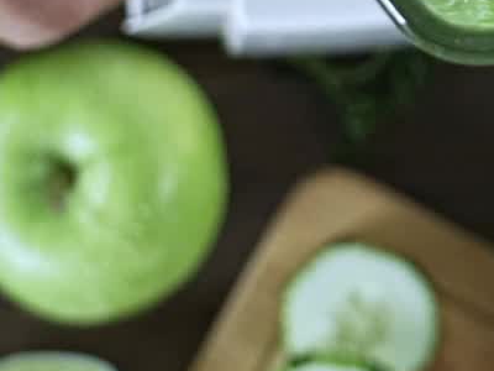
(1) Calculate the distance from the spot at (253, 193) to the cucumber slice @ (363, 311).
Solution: Approximately 1.8 inches
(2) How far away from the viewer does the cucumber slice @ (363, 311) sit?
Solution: Approximately 25.0 inches
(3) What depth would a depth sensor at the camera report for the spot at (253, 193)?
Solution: Approximately 25.6 inches
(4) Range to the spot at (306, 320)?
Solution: Approximately 25.0 inches
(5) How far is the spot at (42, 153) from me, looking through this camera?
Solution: Approximately 24.0 inches
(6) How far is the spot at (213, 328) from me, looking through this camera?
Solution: Approximately 25.5 inches
